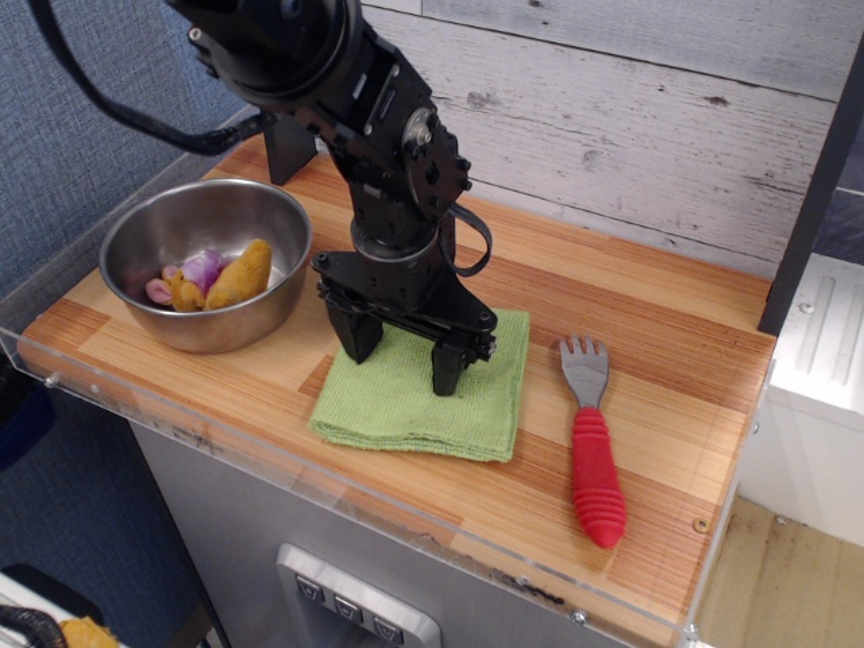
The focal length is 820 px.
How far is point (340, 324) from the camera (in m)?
0.44
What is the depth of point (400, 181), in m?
0.34
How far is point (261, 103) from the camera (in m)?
0.25
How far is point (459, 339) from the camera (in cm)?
40.6
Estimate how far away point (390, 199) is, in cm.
33.9
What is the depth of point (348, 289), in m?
0.42
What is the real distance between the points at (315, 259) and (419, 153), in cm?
12.5
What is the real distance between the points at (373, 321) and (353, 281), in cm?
5.0
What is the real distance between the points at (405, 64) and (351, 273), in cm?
14.6
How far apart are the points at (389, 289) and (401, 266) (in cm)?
2.3
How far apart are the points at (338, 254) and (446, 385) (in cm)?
8.9
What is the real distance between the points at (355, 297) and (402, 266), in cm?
6.5
